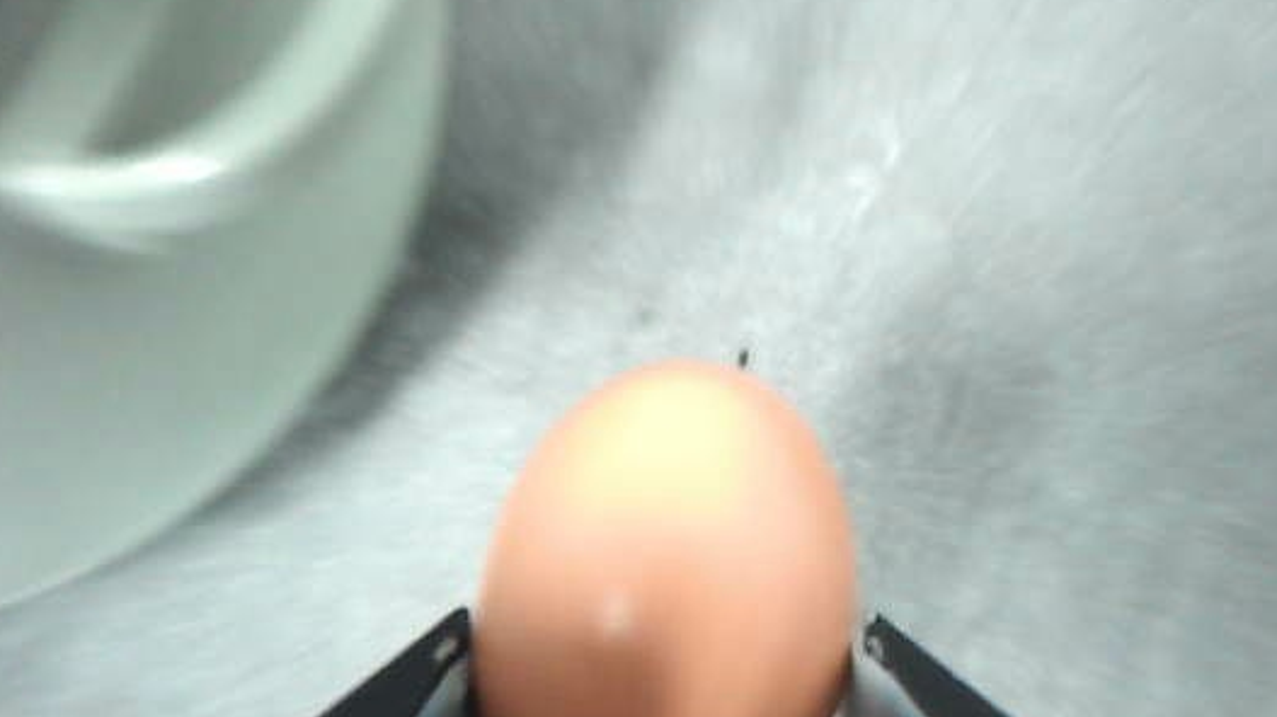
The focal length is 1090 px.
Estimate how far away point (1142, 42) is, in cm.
24.8
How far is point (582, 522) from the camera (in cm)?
10.8
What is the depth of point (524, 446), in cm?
24.7
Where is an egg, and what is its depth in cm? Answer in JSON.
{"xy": [667, 611], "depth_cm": 10.3}
